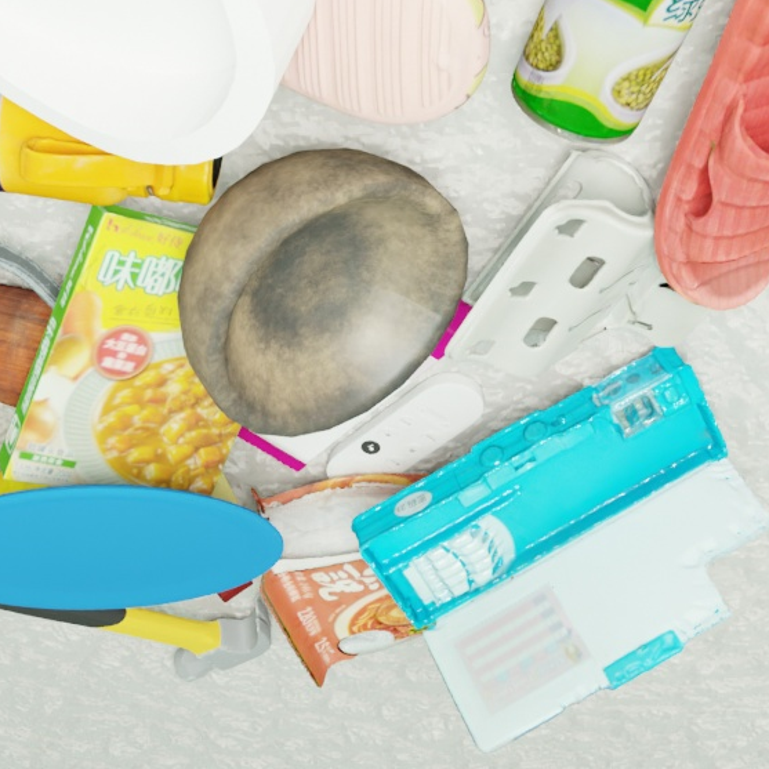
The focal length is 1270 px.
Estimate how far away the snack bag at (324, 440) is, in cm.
80.4
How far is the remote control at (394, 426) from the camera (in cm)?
83.8
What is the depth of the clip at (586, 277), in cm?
70.4
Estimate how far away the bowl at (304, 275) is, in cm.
67.9
